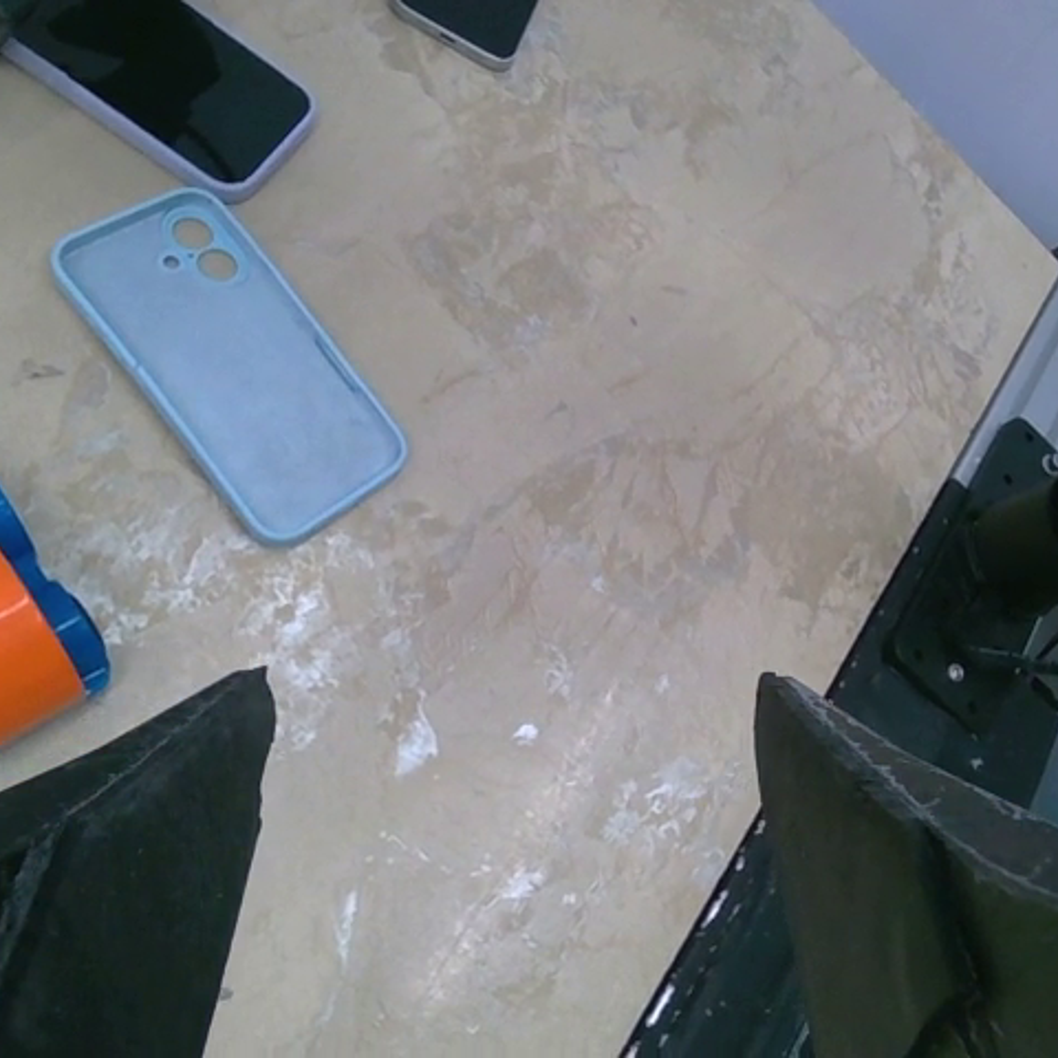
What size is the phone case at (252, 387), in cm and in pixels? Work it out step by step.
True span ≈ 15.3 cm
Opposite edges: (119, 215), (346, 507)
Span in the image = √((346 - 119)² + (507 - 215)²) = 370 px
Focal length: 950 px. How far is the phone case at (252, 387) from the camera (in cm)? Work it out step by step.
Depth = focal length × true span / span in the image = 950 × 15.3 / 370 = 39.3 cm
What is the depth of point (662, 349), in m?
0.489
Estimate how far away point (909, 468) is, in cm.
53.7
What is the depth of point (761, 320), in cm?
52.5
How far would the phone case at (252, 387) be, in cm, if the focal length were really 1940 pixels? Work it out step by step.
Depth = focal length × true span / span in the image = 1940 × 15.3 / 370 = 80.2 cm
